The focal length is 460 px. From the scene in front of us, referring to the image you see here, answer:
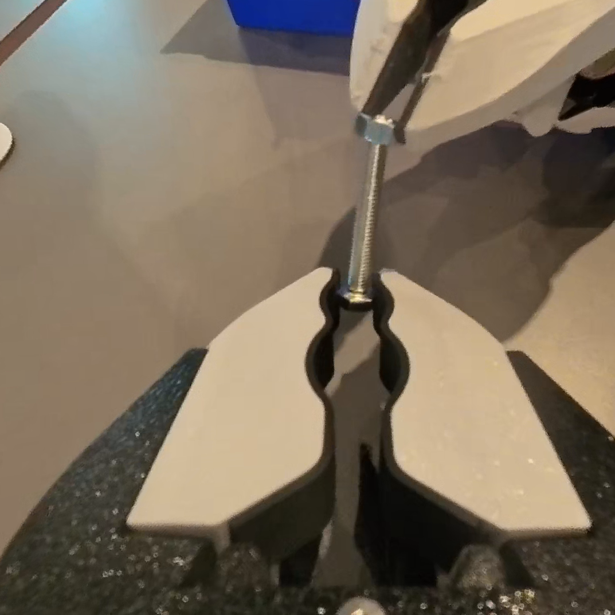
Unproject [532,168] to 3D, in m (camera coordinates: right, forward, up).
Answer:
(0.114, 0.220, 0.069)

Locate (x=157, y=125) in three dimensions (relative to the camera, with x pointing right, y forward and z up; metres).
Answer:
(-0.085, 0.283, 0.106)

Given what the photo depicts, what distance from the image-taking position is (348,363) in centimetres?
17.9

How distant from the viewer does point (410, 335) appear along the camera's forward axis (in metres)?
0.098

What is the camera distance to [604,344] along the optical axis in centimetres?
16.4

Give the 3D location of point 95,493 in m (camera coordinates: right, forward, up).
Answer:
(-0.030, 0.071, -0.027)

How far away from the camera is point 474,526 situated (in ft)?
0.203

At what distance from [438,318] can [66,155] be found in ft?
0.838

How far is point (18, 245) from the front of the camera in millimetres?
243

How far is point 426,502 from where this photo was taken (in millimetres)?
66

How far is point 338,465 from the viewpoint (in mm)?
158

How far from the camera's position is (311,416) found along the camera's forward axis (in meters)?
0.080

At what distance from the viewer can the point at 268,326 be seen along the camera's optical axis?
104 millimetres
